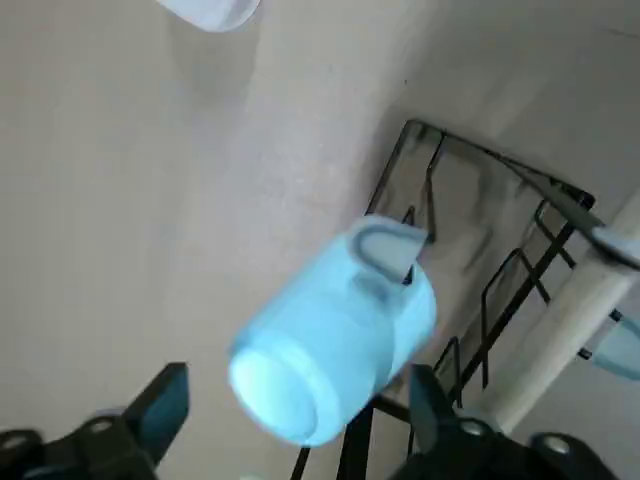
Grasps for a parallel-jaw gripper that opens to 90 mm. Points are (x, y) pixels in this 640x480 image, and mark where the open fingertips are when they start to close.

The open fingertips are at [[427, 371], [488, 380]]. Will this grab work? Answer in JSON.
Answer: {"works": false, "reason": "blocked"}

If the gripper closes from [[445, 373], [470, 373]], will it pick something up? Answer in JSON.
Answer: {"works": true}

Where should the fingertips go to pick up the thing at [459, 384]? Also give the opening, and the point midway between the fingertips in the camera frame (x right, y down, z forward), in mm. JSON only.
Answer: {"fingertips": [[456, 404], [459, 342]], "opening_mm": 61, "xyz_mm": [113, 107, 319]}

